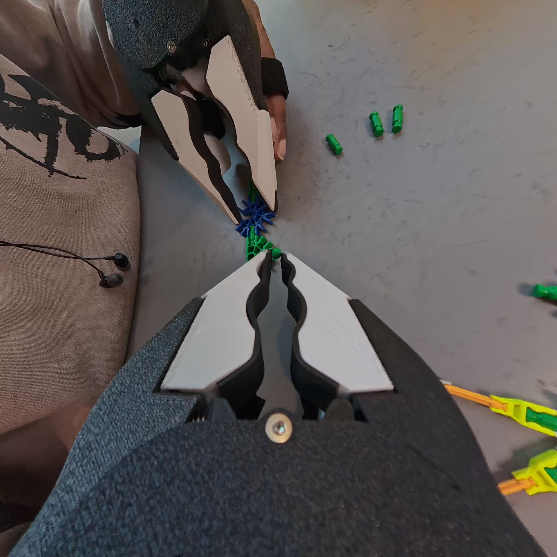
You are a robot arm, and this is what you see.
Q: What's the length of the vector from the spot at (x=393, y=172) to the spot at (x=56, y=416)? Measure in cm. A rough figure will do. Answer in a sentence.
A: They're about 31cm apart.
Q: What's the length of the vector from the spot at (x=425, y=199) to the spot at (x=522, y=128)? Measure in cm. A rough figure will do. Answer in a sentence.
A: They're about 6cm apart.
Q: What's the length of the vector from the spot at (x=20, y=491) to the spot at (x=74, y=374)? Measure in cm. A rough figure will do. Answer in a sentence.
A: They're about 10cm apart.
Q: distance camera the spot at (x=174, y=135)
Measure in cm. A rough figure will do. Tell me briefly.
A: Around 17cm.
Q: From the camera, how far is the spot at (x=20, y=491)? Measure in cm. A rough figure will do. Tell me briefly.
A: Approximately 19cm.
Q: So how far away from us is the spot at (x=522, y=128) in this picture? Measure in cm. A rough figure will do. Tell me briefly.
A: Around 13cm.
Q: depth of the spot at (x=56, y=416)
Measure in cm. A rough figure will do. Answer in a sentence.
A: It's roughly 18cm from the lens.
